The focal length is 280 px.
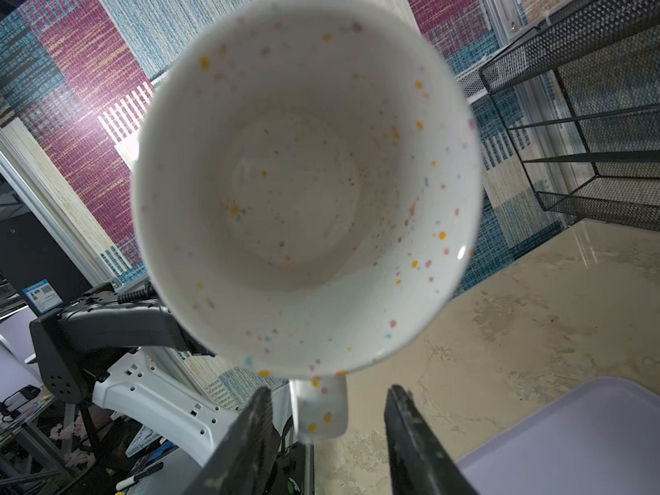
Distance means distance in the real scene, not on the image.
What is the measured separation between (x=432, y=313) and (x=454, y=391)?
1.499 ft

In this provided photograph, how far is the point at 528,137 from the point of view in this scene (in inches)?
25.14

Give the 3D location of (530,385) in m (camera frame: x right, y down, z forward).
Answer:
(0.279, 0.179, 0.391)

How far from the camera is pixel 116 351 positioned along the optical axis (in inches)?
15.48

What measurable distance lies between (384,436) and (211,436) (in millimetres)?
260

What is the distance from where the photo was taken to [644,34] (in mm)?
401

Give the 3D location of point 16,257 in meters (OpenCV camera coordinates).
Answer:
(-0.727, 0.022, 0.642)

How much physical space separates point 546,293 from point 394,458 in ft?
1.852

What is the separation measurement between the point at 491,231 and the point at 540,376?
0.373 metres

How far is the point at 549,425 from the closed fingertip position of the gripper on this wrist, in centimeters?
38.8

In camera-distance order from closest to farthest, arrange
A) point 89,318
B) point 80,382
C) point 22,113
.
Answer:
point 89,318
point 80,382
point 22,113

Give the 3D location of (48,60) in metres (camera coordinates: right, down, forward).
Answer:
(-0.563, -0.352, 0.551)

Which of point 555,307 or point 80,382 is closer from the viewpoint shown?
point 80,382

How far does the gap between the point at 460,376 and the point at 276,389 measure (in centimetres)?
45.9

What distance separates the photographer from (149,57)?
560mm

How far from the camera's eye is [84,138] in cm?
58.7

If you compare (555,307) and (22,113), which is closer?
(555,307)

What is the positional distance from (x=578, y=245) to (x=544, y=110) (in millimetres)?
276

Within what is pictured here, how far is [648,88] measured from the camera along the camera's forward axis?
0.426m

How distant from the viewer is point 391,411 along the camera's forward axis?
3.43 inches

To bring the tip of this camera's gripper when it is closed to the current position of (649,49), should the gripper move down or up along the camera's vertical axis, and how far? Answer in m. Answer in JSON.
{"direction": "up", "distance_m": 0.320}

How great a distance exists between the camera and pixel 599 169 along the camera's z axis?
1.798ft

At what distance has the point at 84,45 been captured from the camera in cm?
54.9

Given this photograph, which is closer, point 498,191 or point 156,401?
point 156,401

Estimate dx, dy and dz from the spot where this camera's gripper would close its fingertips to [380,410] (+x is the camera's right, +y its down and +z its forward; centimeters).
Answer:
(9.0, 21.9, 39.9)

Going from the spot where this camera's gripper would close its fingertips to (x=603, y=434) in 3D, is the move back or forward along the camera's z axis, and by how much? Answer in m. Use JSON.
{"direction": "forward", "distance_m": 0.209}

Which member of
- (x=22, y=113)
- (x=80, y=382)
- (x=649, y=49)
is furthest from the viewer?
(x=22, y=113)
